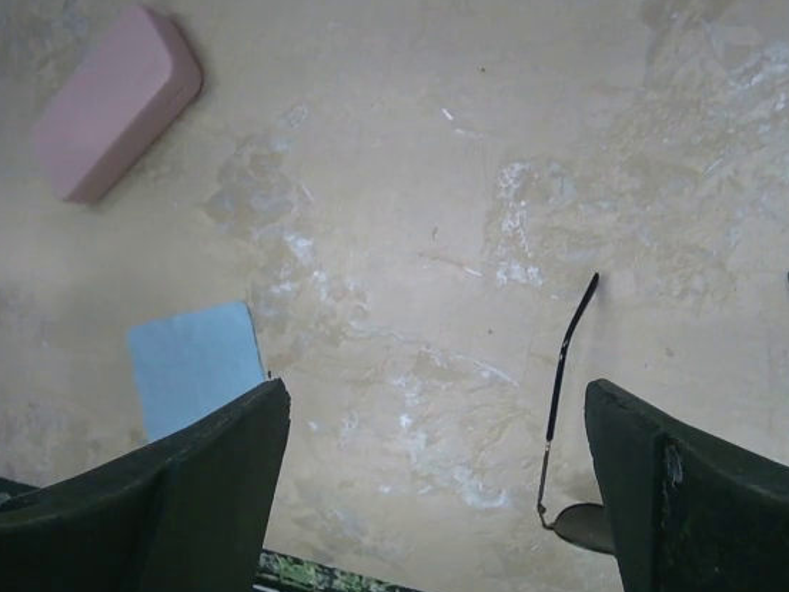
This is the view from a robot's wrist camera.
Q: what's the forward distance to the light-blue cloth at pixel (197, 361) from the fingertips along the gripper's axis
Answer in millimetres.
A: 181 millimetres.
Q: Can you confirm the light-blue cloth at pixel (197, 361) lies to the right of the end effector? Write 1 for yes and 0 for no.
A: 0
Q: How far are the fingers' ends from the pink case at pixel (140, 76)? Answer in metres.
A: 0.387 metres.
